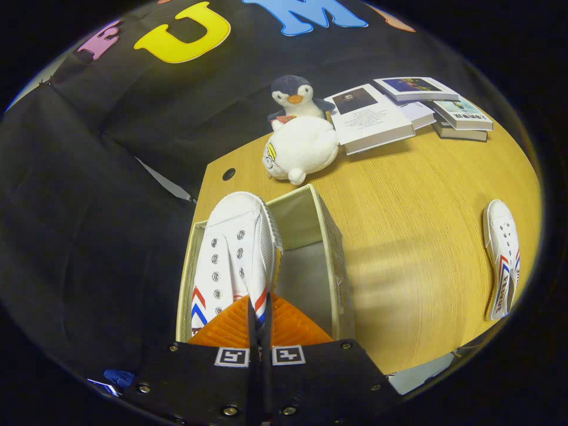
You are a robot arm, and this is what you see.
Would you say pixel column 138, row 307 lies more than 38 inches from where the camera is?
No.

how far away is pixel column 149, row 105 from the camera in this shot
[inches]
21.0

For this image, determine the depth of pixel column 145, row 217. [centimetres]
74.3

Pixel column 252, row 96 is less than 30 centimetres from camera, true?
No.

